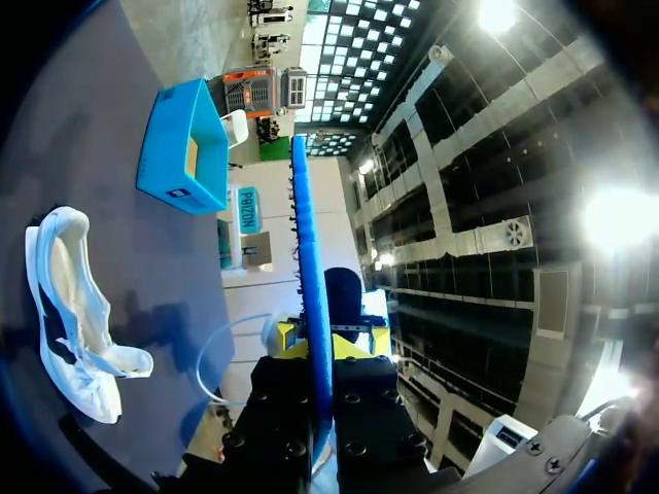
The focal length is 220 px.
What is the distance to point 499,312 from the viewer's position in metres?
3.297

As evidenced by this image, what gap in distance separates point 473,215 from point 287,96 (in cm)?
415.9

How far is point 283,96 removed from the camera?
255.6 cm

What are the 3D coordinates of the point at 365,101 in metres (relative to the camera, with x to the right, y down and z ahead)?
(1.272, -5.115, 6.031)

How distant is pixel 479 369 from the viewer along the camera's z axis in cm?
356.8

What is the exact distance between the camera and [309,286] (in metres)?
0.075

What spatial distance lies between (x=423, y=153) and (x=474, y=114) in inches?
72.65

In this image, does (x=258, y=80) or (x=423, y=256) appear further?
(x=423, y=256)

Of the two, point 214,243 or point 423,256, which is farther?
point 423,256

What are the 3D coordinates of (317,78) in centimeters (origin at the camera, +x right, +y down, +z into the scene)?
(-28.9, -509.3, 490.3)

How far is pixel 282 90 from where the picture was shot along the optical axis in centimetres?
247.2

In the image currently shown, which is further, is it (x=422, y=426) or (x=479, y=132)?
(x=422, y=426)

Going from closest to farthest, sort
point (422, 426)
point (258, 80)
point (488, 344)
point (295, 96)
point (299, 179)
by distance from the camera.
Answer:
point (299, 179), point (258, 80), point (295, 96), point (488, 344), point (422, 426)

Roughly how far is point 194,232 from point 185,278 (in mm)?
190

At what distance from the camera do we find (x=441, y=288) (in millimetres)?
5024

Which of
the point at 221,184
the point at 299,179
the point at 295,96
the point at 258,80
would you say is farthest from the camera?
the point at 295,96

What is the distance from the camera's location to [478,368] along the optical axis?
3601mm

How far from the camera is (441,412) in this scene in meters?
4.309

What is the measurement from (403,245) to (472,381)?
4.361 m

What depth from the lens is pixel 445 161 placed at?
4204 mm

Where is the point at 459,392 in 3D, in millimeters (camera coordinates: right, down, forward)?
(3381, 3597, 3937)

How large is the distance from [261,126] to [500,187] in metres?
7.796

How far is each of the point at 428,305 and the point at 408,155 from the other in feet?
13.930
